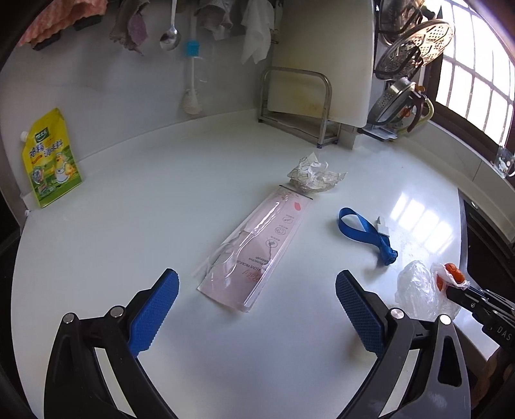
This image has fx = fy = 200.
Pushing a blind up over this picture from the bottom, which disappears first: the pink flat plastic package or the crumpled paper ball?
Answer: the pink flat plastic package
Trading the positions of the white clip and the pink flat plastic package, which of them, the pink flat plastic package or the white clip, moves to the right?
Answer: the pink flat plastic package
If the camera panned right, would the white clip's distance from the centre of the view grow?
Answer: no
